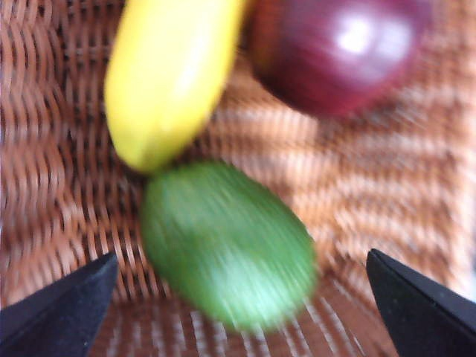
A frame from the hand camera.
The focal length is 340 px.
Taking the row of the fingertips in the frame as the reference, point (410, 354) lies below it.
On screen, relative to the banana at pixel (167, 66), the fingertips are lower.
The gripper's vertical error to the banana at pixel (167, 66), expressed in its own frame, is 0.066 metres up.
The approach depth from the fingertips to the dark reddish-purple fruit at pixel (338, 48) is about 0.012 metres.
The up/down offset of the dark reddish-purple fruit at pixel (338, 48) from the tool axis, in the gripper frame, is 0.072 metres up.
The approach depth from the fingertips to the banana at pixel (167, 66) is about 0.016 metres.
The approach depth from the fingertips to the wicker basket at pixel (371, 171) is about 0.054 metres.
